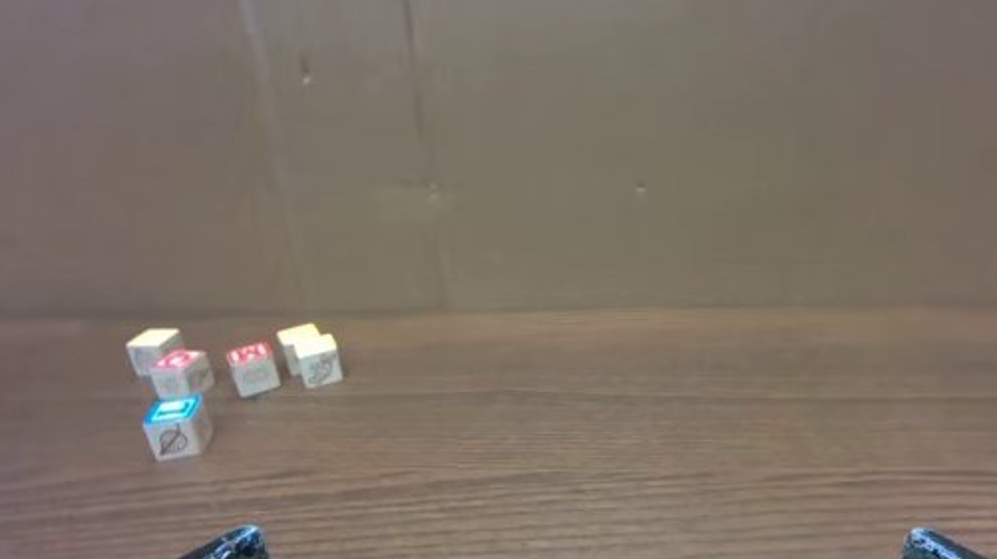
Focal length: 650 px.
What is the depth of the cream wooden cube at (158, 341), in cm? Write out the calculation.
Real span ≈ 4.4 cm
Edges: (131, 363), (175, 329)
Apparent span = sqrt((175 - 131)^2 + (363 - 329)^2) = 56 px
Distance from the camera = focal length * real span / apparent span = 650 * 4.4 / 56 = 51.1 cm
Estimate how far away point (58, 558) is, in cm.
36.1
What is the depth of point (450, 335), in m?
0.604
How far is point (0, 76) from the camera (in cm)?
58.2
